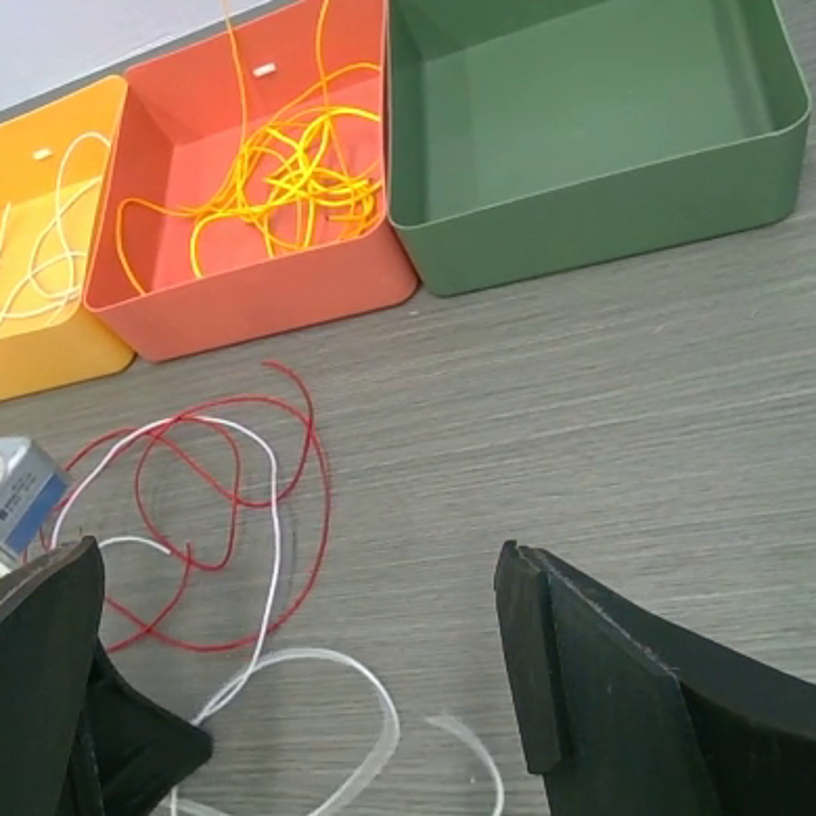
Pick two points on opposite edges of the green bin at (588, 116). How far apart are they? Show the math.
True size ≈ 20.0 cm
Edges: (392, 132), (806, 132)
Size in the image = 806 - 392 = 414 px
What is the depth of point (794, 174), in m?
0.352
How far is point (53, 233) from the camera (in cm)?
60.8
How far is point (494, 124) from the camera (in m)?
0.474
